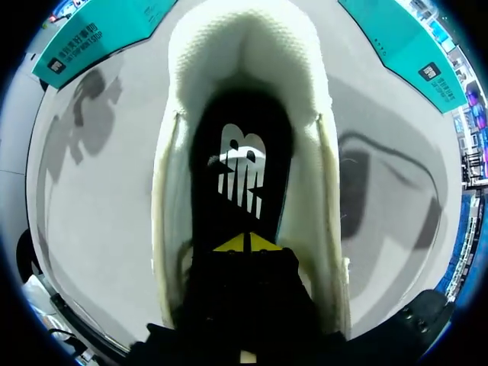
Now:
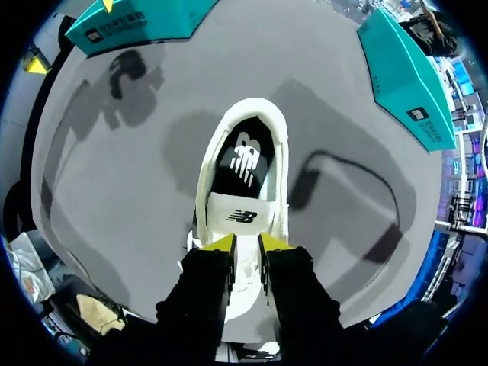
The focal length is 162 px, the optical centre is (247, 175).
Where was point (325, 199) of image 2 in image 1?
[369, 193]
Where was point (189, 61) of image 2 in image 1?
[149, 59]
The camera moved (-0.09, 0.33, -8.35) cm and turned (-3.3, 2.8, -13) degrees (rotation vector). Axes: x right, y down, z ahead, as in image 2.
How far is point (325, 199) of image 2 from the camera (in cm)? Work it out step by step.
Match in image 1: (369, 193)
Lens distortion: too large to triangulate
Depth ~ 23.6 cm
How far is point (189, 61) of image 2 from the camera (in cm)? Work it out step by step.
Match in image 1: (149, 59)
Lens distortion: too large to triangulate
Depth ~ 21.6 cm
